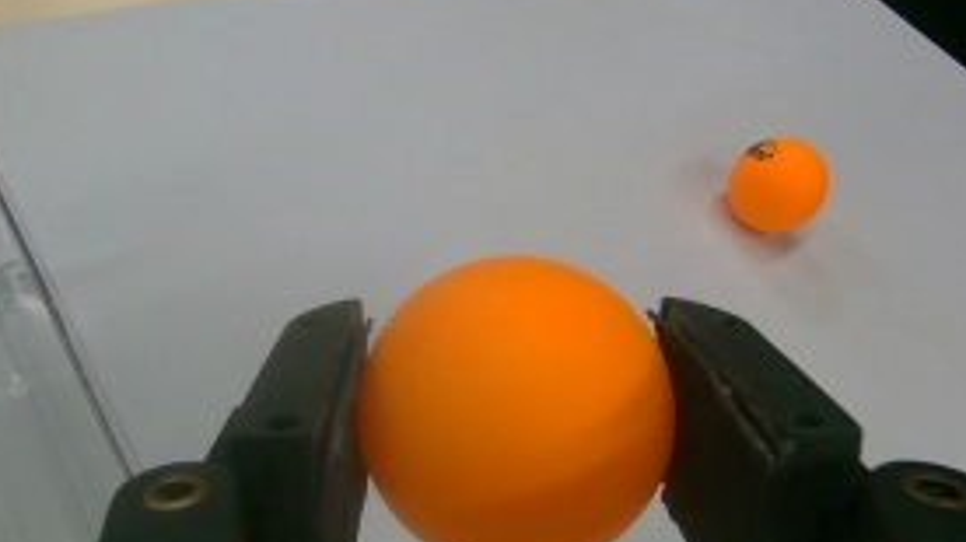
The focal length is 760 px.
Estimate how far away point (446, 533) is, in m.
0.08
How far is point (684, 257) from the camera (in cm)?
31.4
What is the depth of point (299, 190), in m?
0.28
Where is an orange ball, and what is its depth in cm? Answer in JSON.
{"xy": [516, 393], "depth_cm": 7.5}
